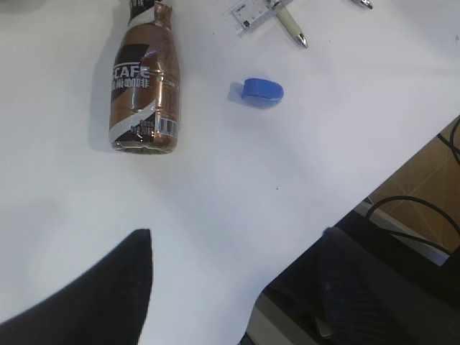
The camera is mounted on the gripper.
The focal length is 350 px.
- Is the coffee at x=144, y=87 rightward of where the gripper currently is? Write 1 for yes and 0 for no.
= 0
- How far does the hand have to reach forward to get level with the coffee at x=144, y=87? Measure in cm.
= 19.2
